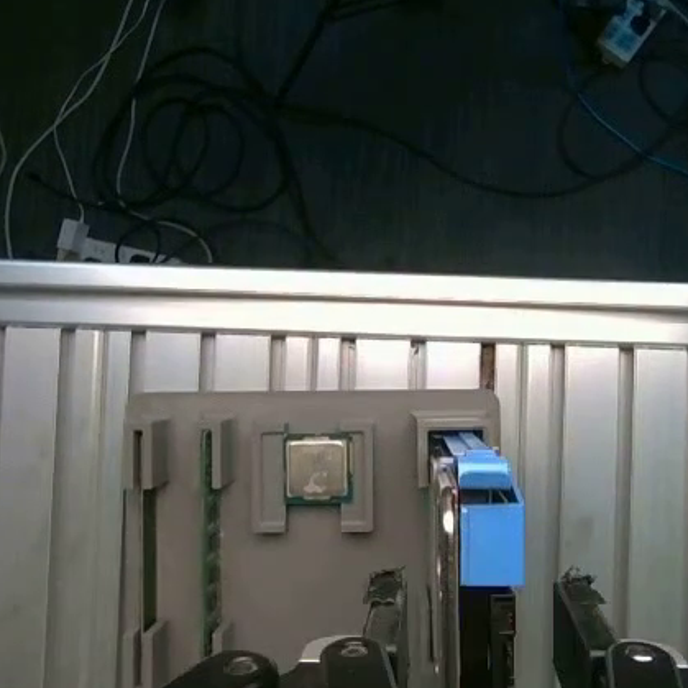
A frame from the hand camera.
Loading items starting from the right side of the image, is the disk loaded before or after the processor chip at column 317, row 467? Before
Would a stick that only spans the distance from the camera to the disk be long enough to touch the processor chip at column 317, row 467 from the camera? No
Which border of the frame, left or right, lies nearest the disk? Right
Under the rule 'ignore the disk unless it is the farther of it and the processor chip at column 317, row 467 from the lens', is the disk ignored? Yes
